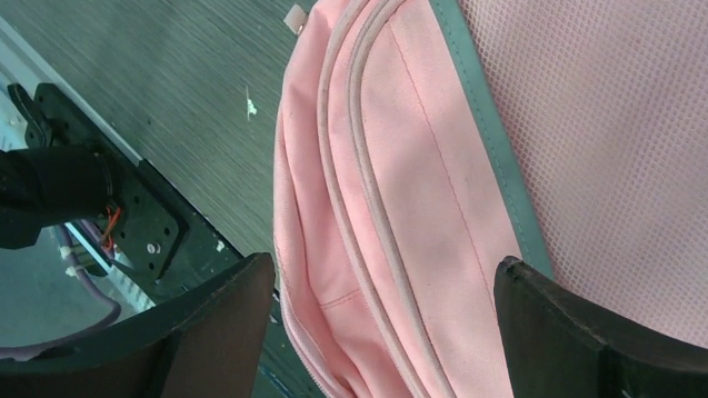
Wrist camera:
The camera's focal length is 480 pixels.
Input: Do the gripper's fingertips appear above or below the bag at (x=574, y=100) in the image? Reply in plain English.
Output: The gripper's fingertips appear below the bag at (x=574, y=100) in the image.
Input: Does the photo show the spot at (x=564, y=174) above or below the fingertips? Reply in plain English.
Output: In the photo, the spot at (x=564, y=174) is above the fingertips.
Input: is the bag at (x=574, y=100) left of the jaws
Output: No
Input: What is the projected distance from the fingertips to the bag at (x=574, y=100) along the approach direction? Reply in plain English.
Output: I'd say 5.7 centimetres.
